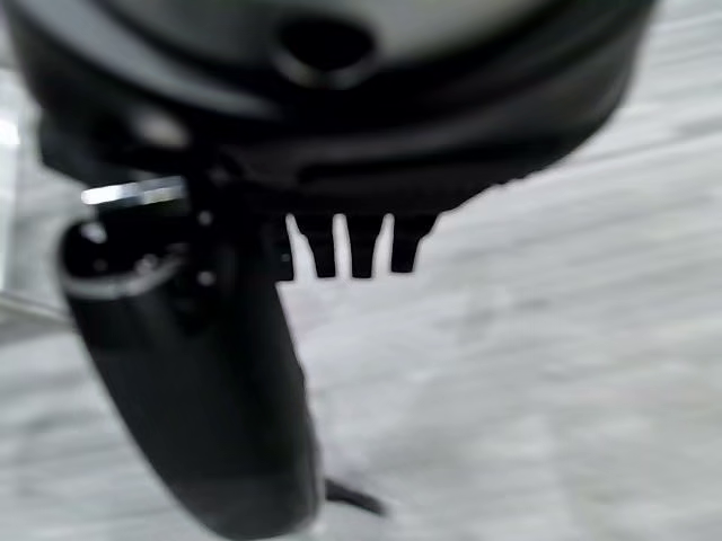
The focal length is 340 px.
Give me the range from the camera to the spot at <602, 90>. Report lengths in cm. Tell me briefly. Maybe 8.2 centimeters.
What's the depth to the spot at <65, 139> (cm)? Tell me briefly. Looks like 5.0 centimeters.
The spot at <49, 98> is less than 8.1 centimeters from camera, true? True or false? true
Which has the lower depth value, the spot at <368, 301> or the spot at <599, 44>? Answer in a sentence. The spot at <599, 44> is nearer the lens.
